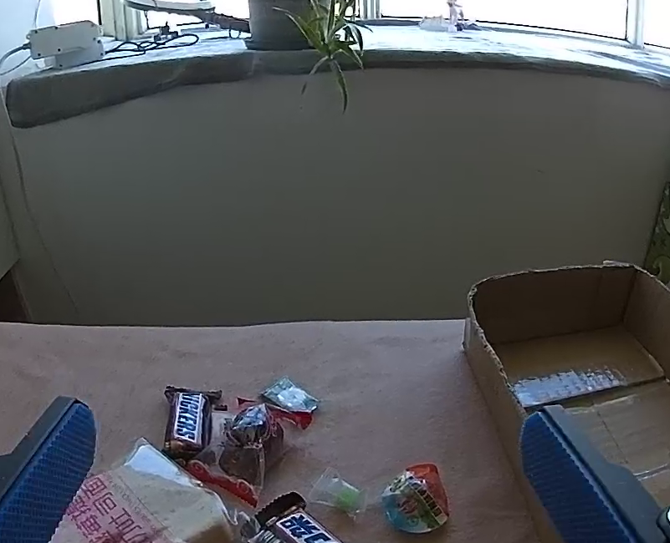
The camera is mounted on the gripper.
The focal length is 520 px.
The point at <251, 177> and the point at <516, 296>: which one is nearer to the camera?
Should be the point at <516, 296>.
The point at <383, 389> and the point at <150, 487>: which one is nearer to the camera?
Should be the point at <150, 487>.
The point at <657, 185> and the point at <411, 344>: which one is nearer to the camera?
Should be the point at <411, 344>.
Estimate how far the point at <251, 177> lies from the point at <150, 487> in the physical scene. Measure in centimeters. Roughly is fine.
That's roughly 58 centimeters.
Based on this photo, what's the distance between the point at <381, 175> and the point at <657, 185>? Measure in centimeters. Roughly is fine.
About 52 centimeters, straight-line.
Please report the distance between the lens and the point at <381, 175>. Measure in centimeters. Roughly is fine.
Close to 78 centimeters.
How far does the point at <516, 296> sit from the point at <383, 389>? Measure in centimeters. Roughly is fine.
Approximately 13 centimeters.
